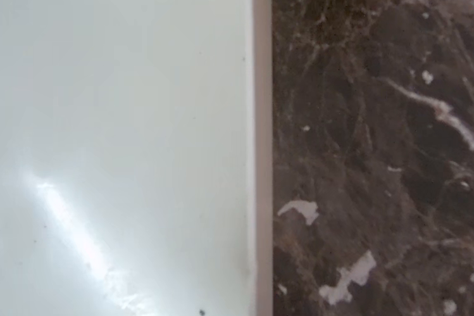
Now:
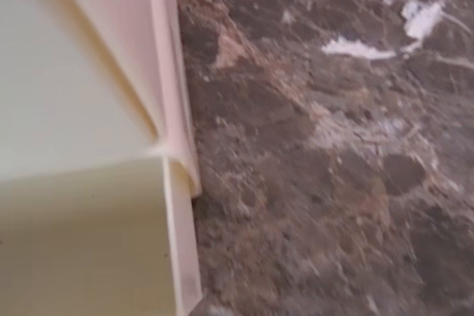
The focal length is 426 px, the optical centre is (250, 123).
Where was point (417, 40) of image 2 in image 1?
out of view
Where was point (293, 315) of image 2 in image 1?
out of view
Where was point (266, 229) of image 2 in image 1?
out of view
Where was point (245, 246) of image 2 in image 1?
out of view
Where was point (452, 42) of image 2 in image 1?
out of view
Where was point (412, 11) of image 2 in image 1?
out of view
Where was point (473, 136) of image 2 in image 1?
out of view
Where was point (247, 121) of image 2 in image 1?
out of view
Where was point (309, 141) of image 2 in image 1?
out of view
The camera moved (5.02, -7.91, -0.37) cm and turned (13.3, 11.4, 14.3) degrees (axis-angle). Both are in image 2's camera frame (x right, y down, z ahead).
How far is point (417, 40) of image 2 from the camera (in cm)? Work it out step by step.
Same point in image 1: out of view, so can't triangulate
Estimated depth ≈ 18.5 cm
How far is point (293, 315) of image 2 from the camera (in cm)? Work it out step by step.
Same point in image 1: out of view, so can't triangulate
Estimated depth ≈ 15.5 cm
